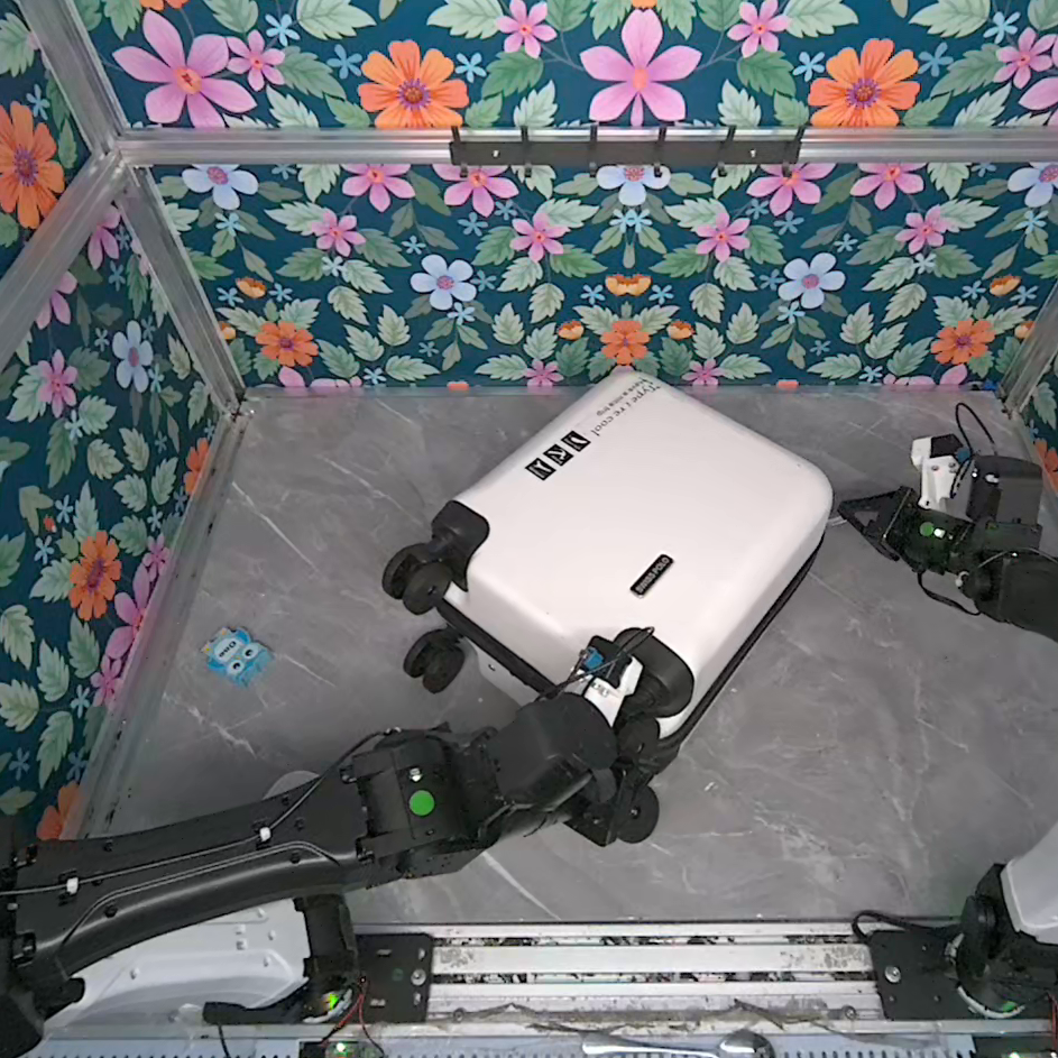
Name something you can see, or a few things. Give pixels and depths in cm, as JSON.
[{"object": "metal spoon", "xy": [750, 1055], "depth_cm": 68.7}, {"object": "black hook rail", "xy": [506, 147], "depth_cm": 92.9}]
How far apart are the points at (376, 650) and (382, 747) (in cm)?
42.9
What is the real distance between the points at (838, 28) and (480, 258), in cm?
49.7
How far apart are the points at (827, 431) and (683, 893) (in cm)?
65.9
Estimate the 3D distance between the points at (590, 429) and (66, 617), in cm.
61.3
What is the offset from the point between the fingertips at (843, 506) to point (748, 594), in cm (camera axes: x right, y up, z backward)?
-14.6, -7.6, 17.2
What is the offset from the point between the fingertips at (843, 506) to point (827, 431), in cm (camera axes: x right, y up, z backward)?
4.9, 9.8, -22.5
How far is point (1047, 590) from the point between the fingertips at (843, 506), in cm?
31.8
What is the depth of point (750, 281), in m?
1.12
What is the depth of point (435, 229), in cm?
105.3
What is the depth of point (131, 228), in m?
1.00
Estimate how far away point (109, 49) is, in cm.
87.4
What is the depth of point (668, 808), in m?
0.86
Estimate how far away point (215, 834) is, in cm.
46.9
